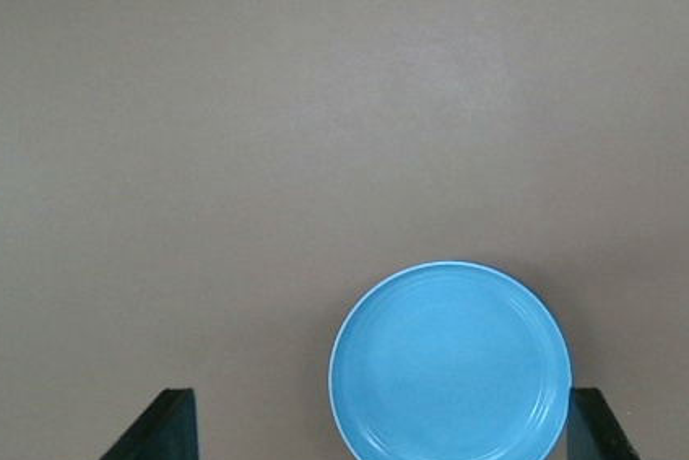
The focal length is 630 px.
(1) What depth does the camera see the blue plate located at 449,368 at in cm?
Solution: 53.0 cm
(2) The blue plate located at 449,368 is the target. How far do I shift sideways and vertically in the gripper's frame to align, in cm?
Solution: 3.1 cm right and 14.2 cm down
